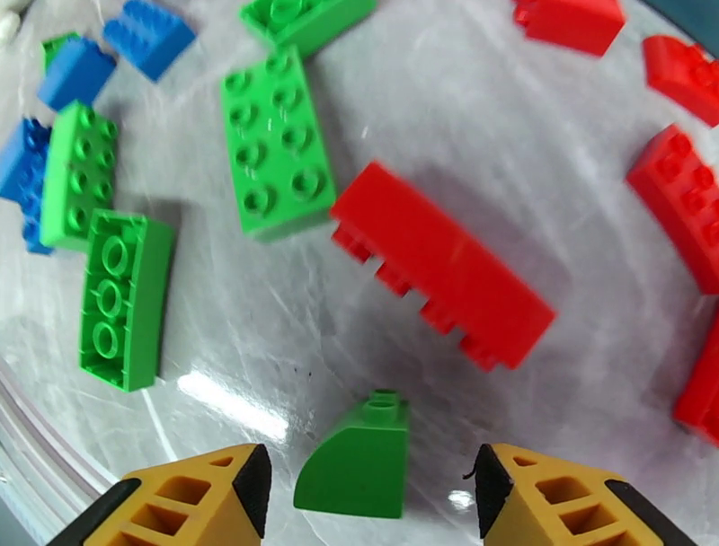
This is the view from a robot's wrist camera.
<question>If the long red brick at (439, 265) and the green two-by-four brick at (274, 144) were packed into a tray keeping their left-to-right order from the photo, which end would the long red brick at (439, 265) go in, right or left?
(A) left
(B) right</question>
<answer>(B)</answer>
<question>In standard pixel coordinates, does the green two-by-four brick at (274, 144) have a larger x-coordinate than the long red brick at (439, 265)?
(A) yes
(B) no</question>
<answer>(B)</answer>
